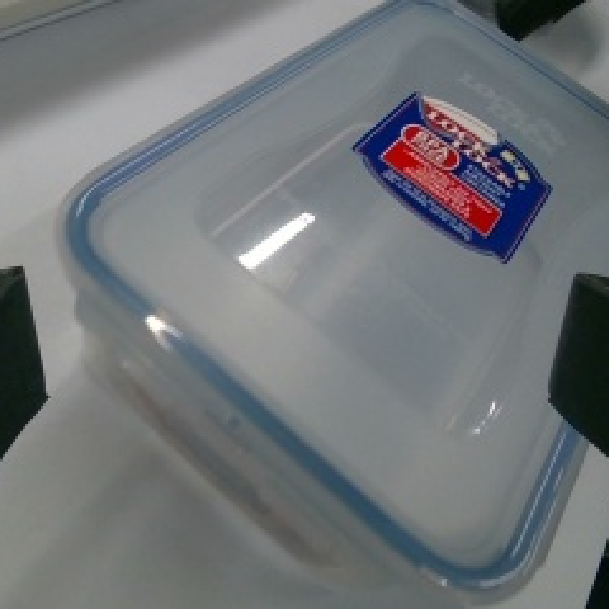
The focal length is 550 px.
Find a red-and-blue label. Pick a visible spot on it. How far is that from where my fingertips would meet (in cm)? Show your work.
Where the fingertips would meet: pixel (308, 314), depth ≈ 11.2 cm
Red-and-blue label: pixel (468, 158), depth ≈ 16.2 cm
Ahead = object depth − fingertip depth = 16.2 − 11.2 = 5.0 cm
Right of the fingertips ≈ 5.2 cm
Down from the fingertips ≈ -4.5 cm
Straight-line distance = √(ahead² + right² + down²) = √(5.0² + 5.2² + (-4.5)²) = 8.5 cm
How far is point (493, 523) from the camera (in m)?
0.108
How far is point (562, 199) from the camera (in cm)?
16.6
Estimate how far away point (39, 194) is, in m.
0.202
